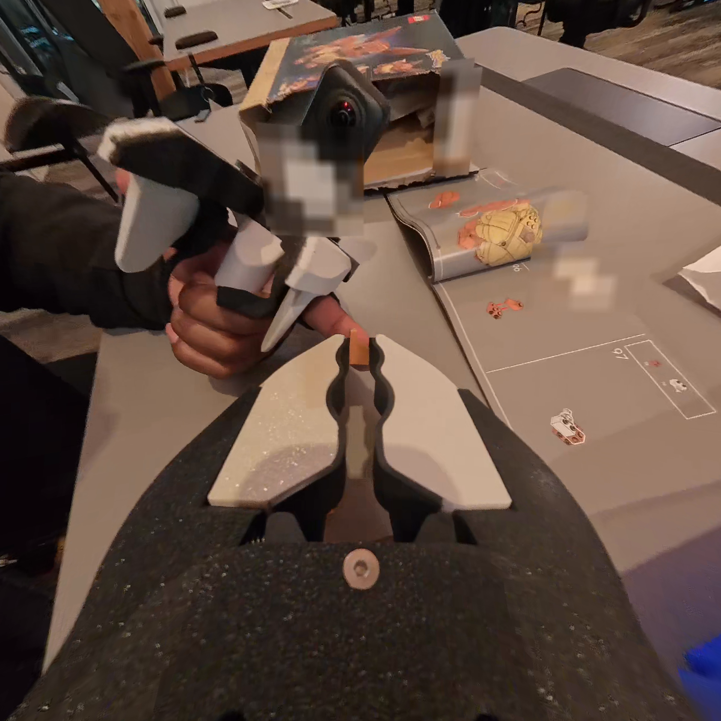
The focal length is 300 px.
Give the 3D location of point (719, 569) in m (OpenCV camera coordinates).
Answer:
(0.170, 0.099, 0.143)

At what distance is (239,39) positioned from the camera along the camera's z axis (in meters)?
1.279

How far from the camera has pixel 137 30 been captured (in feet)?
6.100

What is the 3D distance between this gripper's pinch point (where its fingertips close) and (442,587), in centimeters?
10.7

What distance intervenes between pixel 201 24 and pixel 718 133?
89.47 inches

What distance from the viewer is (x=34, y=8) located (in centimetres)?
155.3

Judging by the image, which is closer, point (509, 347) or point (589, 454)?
point (589, 454)

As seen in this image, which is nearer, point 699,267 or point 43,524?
point 43,524

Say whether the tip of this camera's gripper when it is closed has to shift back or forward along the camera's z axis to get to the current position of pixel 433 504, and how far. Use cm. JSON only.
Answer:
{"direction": "back", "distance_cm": 7.9}

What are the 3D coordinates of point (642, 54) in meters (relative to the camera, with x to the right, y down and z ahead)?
(2.247, -2.435, 2.409)

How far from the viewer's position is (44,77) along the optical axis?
1.126 meters

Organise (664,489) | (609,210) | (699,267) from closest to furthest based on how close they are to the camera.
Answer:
(664,489)
(699,267)
(609,210)

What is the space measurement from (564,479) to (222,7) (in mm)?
2799

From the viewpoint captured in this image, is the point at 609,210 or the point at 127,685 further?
the point at 609,210

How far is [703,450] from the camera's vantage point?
0.170m

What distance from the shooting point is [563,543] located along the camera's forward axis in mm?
58

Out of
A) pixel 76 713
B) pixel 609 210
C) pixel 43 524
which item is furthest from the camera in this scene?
pixel 609 210

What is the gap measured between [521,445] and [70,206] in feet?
1.285

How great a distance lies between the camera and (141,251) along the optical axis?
124 millimetres

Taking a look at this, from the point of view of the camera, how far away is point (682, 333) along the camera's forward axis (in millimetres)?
209

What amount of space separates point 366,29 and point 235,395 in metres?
0.583

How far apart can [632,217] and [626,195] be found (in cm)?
3.5

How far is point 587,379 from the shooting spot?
0.655 ft

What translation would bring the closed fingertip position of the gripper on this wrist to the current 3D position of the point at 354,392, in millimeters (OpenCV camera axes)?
(-4, 33, 75)

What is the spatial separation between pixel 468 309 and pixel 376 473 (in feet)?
0.635

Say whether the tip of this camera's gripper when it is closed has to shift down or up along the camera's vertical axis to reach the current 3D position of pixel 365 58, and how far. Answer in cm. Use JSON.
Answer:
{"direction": "up", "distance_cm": 36.9}

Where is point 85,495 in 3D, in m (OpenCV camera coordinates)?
(-0.185, 0.091, 0.203)
